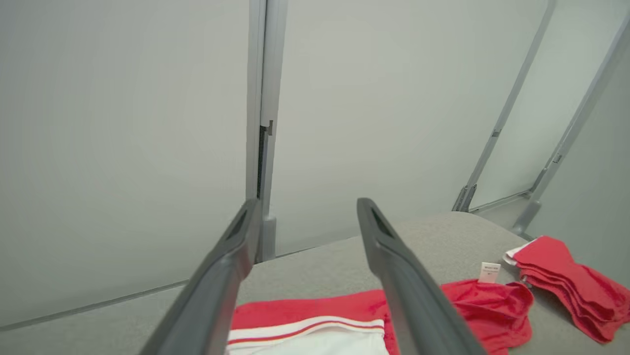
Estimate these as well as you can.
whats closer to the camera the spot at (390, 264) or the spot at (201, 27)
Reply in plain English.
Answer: the spot at (390, 264)
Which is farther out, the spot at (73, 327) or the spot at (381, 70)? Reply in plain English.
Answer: That's the spot at (381, 70).
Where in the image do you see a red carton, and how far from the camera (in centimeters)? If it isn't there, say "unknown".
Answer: unknown
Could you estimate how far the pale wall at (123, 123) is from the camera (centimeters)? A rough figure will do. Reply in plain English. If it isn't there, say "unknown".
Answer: That's 41cm.
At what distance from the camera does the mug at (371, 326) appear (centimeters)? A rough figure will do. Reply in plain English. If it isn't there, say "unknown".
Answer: unknown
